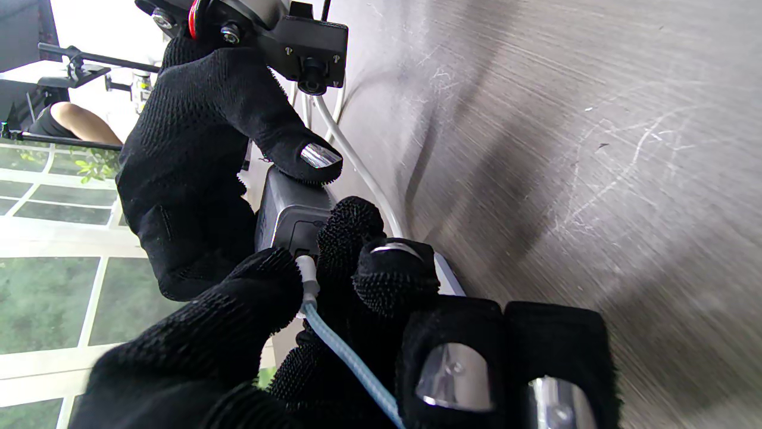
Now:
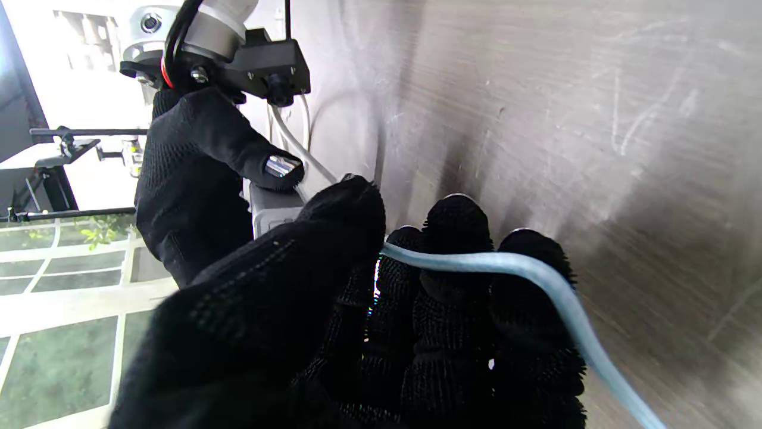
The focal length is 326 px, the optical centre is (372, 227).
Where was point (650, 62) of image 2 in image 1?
out of view
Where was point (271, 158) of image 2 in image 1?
[310, 146]
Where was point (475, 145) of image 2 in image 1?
[553, 177]
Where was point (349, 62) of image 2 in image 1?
[405, 45]
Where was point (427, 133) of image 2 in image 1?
[491, 147]
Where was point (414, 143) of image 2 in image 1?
[470, 155]
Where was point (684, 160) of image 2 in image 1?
out of view
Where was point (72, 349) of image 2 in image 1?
[47, 283]
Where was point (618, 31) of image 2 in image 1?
out of view
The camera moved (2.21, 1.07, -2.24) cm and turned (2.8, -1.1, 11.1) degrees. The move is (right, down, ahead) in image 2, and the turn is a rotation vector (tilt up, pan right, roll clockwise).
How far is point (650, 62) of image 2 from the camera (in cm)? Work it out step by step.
Match in image 1: out of view, so can't triangulate
Estimated depth ≈ 9.0 cm
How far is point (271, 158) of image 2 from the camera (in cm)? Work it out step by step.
Match in image 1: (310, 146)
Lens distortion: small
Without the rotation = (310, 146) rotated by (-2.8, 1.1, -11.1) degrees = (304, 176)
Shift in x = 304 − 271 = 33 px
Pixels from centre = 304 − 372 = -68 px
Depth = (focal length × move right − pixels from centre × move ahead) ÷ shift = (326 × 2.21 − (-68) × (-2.24)) ÷ 33 = (720.46 − 152.32) ÷ 33 = 568.14 ÷ 33 = 17.2 cm
